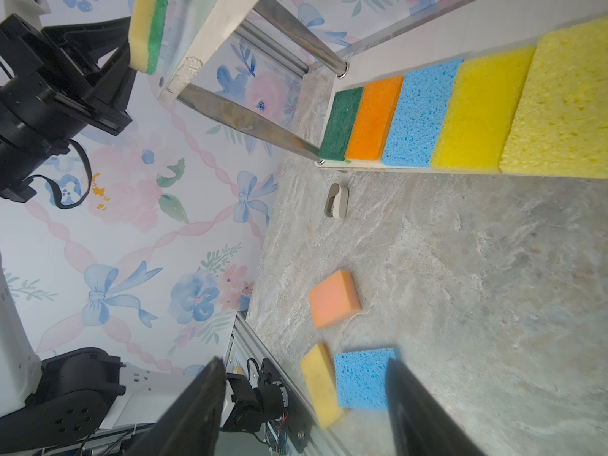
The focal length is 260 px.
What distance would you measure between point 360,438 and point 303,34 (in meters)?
0.627

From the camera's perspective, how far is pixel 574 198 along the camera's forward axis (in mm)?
264

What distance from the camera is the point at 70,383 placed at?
0.317m

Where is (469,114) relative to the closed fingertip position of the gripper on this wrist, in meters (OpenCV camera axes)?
(0.181, -0.166, 0.185)

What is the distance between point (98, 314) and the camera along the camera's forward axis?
60.4 cm

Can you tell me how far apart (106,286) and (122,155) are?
0.286 meters

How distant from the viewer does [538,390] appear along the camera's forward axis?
26.1 centimetres

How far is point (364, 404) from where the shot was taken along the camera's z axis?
0.389 meters

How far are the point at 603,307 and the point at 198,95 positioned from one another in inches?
19.70

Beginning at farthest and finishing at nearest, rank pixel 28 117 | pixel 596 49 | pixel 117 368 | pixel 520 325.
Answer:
pixel 117 368, pixel 520 325, pixel 28 117, pixel 596 49

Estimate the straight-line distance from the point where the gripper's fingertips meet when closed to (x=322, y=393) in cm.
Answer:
43.4

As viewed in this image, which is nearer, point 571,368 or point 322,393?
point 571,368

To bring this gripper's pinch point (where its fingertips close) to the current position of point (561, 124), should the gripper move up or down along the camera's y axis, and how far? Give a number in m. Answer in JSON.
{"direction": "up", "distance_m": 0.134}

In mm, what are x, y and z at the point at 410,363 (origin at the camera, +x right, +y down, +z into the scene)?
(154, 183, 367)

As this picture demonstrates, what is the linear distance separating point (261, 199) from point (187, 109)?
293 millimetres

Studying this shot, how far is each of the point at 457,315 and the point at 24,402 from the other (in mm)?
523

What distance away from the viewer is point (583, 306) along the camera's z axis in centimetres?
24.7

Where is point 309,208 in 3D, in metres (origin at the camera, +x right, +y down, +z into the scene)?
(0.013, -0.044, 0.616)

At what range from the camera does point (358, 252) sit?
0.476 metres

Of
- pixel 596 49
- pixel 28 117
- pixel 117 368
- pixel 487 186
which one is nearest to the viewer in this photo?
pixel 596 49

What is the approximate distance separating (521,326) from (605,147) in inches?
7.07

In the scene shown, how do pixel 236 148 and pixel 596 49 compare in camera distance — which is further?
pixel 236 148

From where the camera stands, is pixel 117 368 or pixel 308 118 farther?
pixel 308 118

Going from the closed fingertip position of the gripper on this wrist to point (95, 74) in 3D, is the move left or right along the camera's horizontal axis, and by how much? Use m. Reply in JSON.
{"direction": "left", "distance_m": 0.197}

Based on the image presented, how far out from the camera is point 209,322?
2.533 ft

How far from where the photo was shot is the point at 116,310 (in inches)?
24.55

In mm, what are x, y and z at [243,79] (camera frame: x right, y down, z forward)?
(-167, -380, 700)
